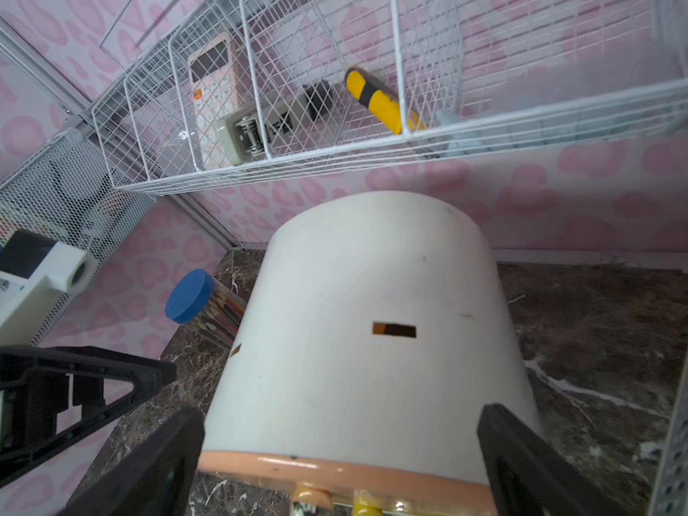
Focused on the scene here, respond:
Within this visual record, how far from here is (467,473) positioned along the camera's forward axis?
4.63 inches

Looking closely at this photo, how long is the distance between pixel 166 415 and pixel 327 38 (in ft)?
2.122

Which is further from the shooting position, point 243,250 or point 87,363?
point 243,250

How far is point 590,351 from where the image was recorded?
0.996 ft

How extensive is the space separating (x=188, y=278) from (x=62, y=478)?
1.921ft

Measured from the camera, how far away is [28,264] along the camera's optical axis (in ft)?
0.639

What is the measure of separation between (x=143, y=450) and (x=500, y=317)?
184 millimetres

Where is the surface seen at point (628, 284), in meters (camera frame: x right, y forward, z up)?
(0.308, 0.322, -0.027)

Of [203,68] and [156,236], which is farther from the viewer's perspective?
[156,236]

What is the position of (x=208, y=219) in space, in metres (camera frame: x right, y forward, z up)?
(-0.364, 0.767, 0.095)

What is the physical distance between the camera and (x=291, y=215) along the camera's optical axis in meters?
0.607

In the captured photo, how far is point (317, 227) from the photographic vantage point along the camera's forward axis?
0.717ft

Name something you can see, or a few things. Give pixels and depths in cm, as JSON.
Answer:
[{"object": "arch", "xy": [365, 334], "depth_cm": 15.2}]

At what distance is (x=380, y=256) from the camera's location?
0.598ft

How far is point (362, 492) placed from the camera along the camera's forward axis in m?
0.127

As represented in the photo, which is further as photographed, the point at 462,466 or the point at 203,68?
the point at 203,68

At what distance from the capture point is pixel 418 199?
0.214 m

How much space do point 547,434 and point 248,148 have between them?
36.6 centimetres
